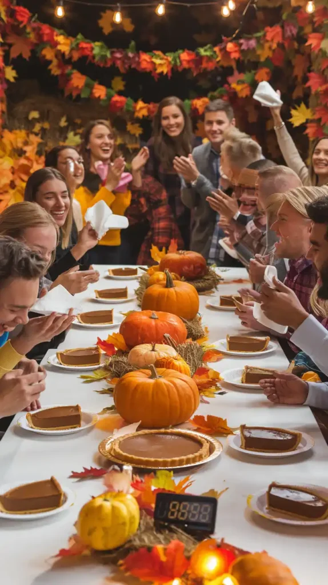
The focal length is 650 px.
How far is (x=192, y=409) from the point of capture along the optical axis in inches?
67.4

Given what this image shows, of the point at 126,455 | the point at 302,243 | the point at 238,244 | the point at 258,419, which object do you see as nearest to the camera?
the point at 126,455

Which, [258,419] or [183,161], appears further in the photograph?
[183,161]

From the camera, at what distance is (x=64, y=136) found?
631 centimetres

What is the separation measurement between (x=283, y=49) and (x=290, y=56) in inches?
4.2

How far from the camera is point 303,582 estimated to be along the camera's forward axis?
3.34 ft

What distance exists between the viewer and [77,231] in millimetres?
4352

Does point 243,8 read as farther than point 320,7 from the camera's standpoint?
Yes

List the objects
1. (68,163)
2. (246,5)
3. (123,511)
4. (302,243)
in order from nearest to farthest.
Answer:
1. (123,511)
2. (302,243)
3. (68,163)
4. (246,5)

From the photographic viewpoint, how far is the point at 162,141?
18.4 ft

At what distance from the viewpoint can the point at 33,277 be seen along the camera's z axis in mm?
1740

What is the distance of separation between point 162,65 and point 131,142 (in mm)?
777

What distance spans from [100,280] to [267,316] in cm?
205

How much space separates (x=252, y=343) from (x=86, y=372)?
2.07ft

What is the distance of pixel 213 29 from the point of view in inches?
244

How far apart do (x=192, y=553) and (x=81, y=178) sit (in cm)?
399

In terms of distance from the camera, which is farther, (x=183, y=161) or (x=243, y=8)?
(x=243, y=8)

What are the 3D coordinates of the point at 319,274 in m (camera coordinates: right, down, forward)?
(0.48, -0.06, 2.01)

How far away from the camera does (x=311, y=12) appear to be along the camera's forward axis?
4902mm

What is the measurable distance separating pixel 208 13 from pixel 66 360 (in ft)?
16.2

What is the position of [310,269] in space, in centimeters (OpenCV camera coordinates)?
(59, -9, 264)

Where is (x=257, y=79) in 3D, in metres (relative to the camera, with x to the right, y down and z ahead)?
(0.83, -1.90, 5.80)

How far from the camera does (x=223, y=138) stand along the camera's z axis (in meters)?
5.30
